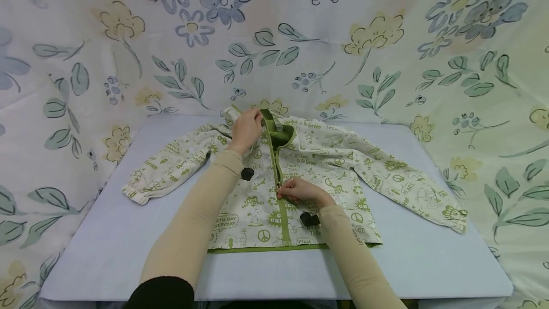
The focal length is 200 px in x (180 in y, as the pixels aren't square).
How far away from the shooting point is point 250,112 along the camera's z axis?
49.5 centimetres

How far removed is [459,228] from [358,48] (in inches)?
22.65

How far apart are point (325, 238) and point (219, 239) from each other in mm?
239

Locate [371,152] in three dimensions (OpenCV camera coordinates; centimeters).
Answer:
(30.8, -0.9, 64.2)

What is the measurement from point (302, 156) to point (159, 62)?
19.96 inches

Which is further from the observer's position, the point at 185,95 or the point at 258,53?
the point at 185,95

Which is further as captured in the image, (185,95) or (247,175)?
(185,95)

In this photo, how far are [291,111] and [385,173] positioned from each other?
0.39 meters

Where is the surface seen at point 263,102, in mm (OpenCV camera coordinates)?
(-40, -206, 717)

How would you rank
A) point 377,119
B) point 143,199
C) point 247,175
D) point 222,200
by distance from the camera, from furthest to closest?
point 377,119 > point 143,199 > point 247,175 > point 222,200

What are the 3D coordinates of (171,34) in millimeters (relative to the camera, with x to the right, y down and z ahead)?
(-255, -328, 494)

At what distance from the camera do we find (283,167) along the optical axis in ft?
1.94

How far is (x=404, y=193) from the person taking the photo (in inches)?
23.39

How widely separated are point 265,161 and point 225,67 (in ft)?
1.06

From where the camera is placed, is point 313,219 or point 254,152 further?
point 254,152

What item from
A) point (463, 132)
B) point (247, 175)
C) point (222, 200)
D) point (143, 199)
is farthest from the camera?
point (463, 132)

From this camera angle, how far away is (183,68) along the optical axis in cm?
58.5

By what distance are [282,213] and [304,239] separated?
8.5 cm

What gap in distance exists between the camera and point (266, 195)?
53.2 cm

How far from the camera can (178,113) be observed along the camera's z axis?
0.75 m

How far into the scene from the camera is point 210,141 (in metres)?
0.62

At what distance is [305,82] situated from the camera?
624 mm

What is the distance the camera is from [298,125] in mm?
627
